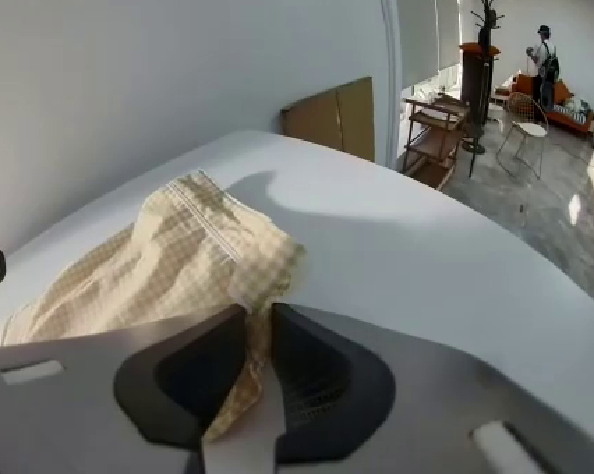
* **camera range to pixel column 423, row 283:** 13 cm
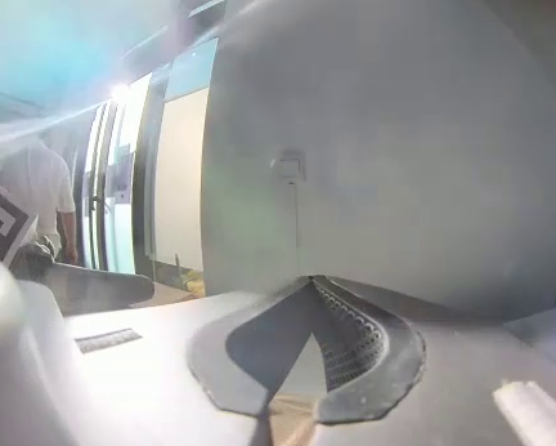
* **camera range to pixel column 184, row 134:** 116 cm
